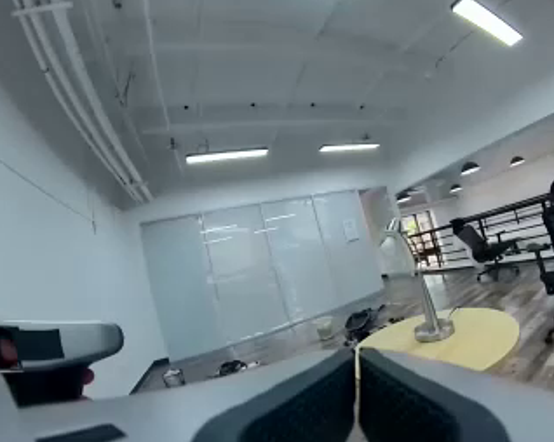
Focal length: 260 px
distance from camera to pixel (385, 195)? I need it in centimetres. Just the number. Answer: 590
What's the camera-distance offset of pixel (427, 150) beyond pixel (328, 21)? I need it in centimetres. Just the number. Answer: 188
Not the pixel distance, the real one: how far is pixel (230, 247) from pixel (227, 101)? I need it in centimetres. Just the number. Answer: 250
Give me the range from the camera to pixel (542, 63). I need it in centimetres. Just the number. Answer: 211
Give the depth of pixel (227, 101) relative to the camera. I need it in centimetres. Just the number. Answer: 413
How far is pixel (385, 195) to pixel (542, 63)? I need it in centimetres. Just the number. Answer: 426
